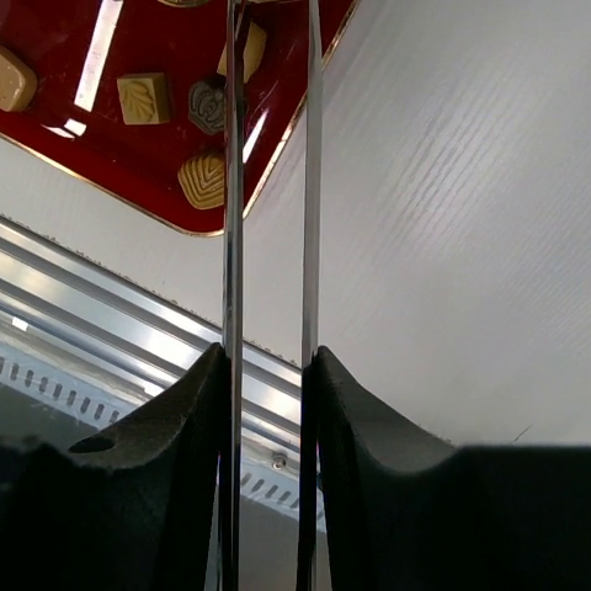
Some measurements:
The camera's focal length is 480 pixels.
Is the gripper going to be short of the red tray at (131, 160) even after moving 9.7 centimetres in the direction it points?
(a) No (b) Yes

b

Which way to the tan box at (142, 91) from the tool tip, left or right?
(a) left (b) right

a

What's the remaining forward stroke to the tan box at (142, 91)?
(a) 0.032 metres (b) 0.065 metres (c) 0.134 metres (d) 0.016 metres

c

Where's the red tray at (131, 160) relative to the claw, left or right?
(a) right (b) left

b

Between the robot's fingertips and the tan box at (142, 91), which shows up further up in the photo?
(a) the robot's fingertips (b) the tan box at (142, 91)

b

